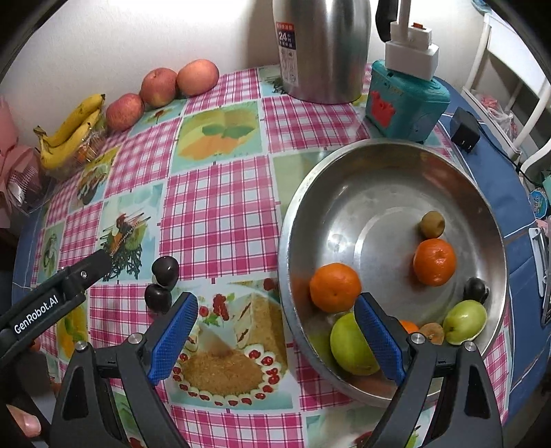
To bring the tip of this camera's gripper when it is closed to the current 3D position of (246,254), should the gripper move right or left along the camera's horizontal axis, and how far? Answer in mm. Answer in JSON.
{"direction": "left", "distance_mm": 26}

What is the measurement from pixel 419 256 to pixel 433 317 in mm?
62

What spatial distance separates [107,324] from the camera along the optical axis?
0.17 meters

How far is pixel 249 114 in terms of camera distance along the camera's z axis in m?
0.24

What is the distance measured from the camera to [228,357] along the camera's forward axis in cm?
15.0

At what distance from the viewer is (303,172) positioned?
0.20 meters

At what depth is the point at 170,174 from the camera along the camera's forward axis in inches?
8.82

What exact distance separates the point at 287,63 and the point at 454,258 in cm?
28.6

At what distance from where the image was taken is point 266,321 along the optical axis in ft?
0.52

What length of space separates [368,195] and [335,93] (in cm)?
15.7

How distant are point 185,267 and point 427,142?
32.4cm

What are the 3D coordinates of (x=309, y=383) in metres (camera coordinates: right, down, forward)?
(0.027, 0.115, 0.136)

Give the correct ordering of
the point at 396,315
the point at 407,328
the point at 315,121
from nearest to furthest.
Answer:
the point at 407,328 → the point at 396,315 → the point at 315,121

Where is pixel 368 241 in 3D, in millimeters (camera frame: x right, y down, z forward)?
(82, 4, 170)

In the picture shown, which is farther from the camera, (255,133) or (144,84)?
(144,84)

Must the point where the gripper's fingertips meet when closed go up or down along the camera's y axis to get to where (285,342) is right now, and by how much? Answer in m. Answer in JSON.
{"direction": "down", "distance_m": 0.046}

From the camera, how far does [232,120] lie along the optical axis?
0.796 feet

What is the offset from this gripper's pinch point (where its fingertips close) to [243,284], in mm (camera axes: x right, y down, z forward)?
(-27, 3, 42)

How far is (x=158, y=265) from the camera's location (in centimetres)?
16.5

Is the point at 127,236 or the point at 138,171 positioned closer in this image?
the point at 127,236

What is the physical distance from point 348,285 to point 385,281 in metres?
0.05

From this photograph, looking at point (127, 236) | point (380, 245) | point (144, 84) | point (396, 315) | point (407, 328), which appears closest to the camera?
point (407, 328)

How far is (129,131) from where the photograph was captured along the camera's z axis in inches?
11.33

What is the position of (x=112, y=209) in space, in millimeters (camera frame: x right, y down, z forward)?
(-219, -38, 221)

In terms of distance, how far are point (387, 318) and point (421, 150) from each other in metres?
0.18

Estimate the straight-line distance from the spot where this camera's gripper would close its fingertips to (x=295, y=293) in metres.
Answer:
0.01
